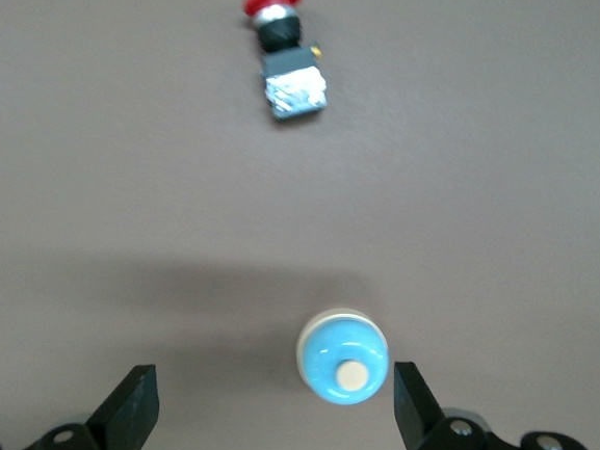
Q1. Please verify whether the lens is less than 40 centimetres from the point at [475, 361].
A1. yes

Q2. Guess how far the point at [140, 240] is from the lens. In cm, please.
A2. 27.8

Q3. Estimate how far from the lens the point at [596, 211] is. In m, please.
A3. 0.294

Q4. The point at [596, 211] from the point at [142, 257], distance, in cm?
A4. 33.0

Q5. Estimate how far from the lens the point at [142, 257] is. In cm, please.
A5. 27.9

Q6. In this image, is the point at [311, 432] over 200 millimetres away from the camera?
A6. yes

